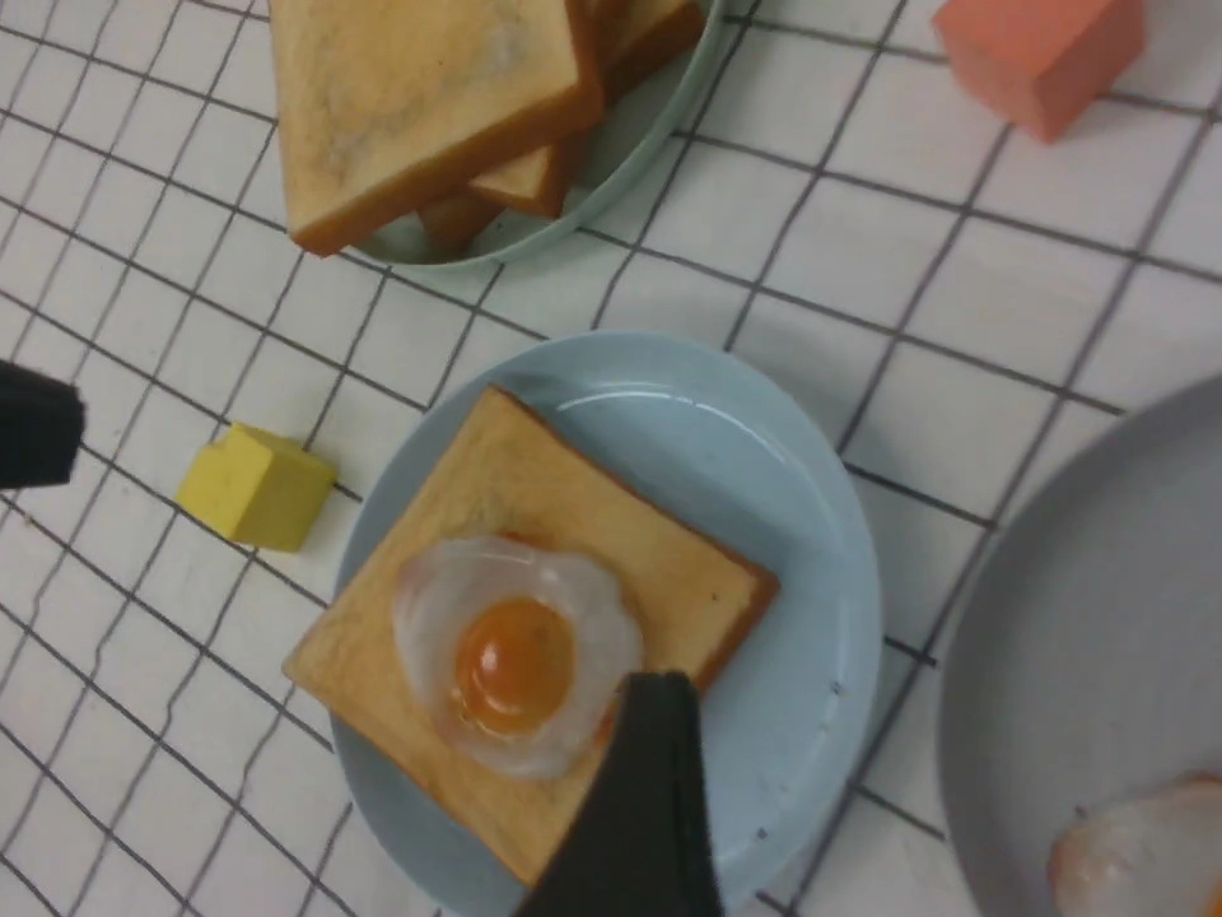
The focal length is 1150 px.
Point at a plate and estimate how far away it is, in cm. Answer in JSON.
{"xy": [677, 418], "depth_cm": 35.9}
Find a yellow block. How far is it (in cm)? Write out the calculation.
Location: (253, 492)
Endpoints: (196, 457), (314, 518)
Size in pixels = sqrt((314 - 196)^2 + (518 - 457)^2) = 133 px
Actual size ≈ 4.7 cm
Depth = focal length * actual size / size in pixels = 1150 * 4.7 / 133 = 40.6 cm
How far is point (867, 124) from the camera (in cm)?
34.5
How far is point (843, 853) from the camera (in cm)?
31.4
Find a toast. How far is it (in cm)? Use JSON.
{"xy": [429, 84], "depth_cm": 36.8}
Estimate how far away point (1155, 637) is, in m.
0.282
